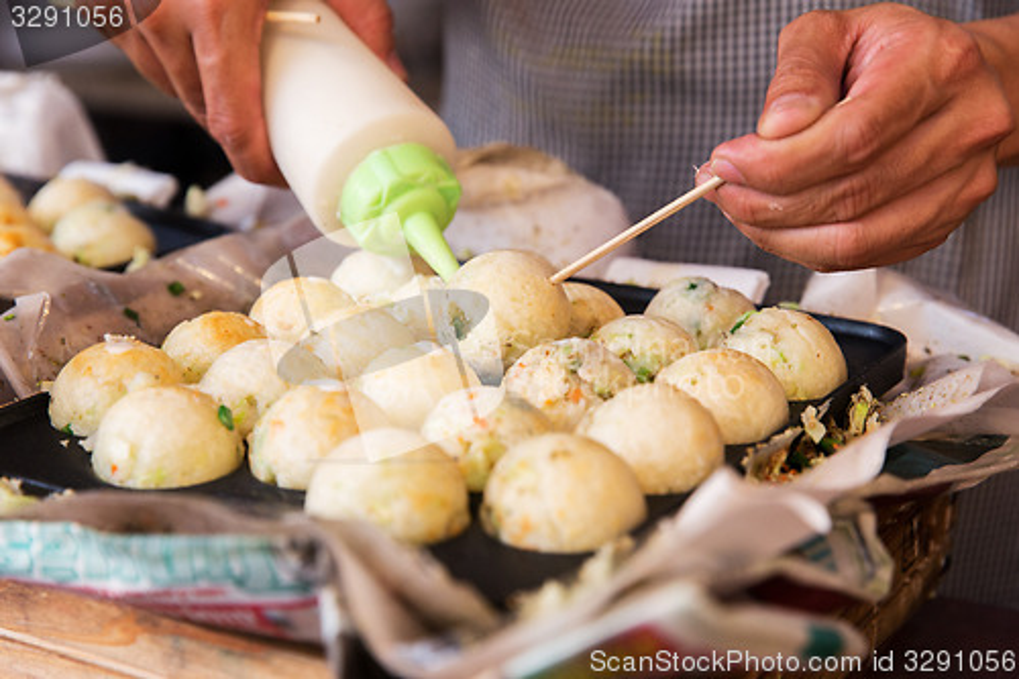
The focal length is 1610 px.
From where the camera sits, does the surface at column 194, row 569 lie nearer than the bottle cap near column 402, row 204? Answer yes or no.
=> Yes.
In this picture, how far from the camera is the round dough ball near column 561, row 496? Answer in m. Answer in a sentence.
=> The distance between the lens and the round dough ball near column 561, row 496 is 0.422 m.
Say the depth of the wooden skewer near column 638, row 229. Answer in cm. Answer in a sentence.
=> From the viewpoint of this photo, the wooden skewer near column 638, row 229 is 51.1 cm away.
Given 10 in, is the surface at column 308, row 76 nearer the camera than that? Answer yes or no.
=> No.
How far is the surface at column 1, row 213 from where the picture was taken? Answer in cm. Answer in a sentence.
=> The depth of the surface at column 1, row 213 is 69.0 cm.
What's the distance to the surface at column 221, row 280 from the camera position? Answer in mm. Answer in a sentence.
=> The surface at column 221, row 280 appears at a camera distance of 631 mm.
